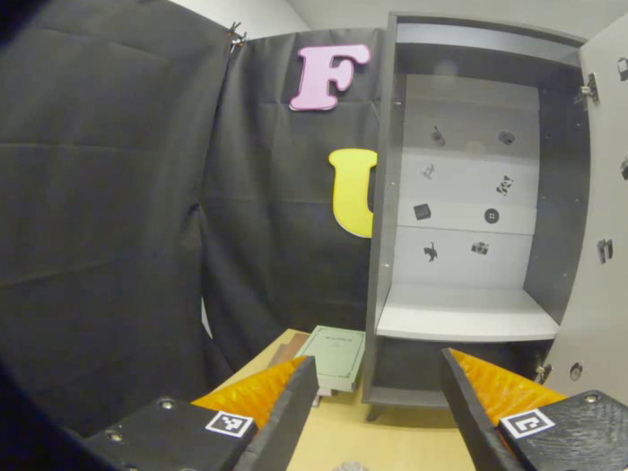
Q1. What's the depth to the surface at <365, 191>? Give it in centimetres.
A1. 93.7

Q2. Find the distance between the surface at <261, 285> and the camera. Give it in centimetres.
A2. 112.3

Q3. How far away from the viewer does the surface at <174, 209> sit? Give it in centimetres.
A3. 99.9

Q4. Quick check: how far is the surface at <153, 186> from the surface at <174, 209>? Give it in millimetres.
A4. 131

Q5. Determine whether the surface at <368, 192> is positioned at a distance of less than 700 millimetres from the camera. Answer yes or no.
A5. no

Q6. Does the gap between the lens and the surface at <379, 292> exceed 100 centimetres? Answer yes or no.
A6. no

